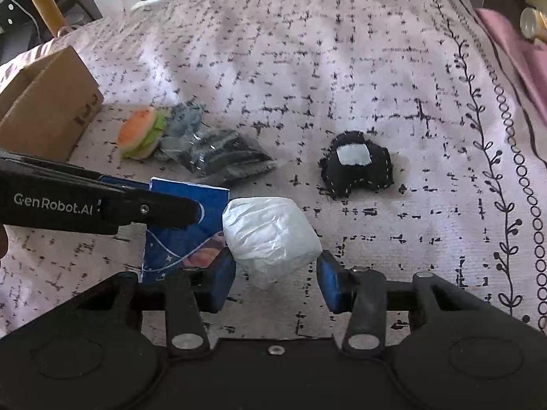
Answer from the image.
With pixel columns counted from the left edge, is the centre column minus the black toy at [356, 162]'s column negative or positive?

Negative

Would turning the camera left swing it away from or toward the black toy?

Away from

